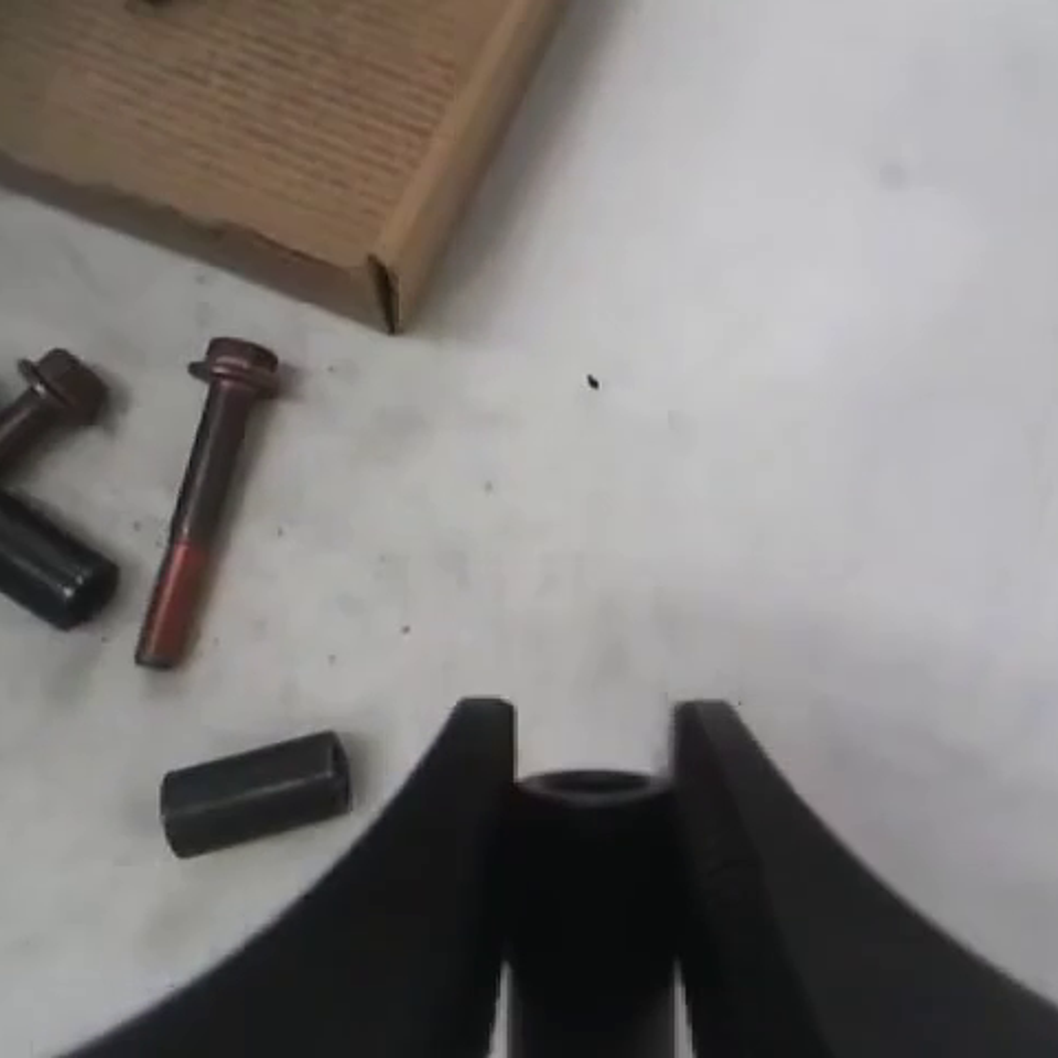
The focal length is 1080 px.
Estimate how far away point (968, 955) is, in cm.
7.4
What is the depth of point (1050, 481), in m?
0.252
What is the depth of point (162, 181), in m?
0.257
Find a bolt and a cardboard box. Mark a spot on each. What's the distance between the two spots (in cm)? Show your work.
Bolt: at (236, 369), depth ≈ 23.4 cm
Cardboard box: at (296, 142), depth ≈ 26.2 cm
Difference across the image ≈ 5.8 cm
Depth difference = 26.2 - 23.4 = 2.8 cm
Distance = √(difference across the image² + depth difference²) = √(5.8² + 2.8²) = 6.4 cm
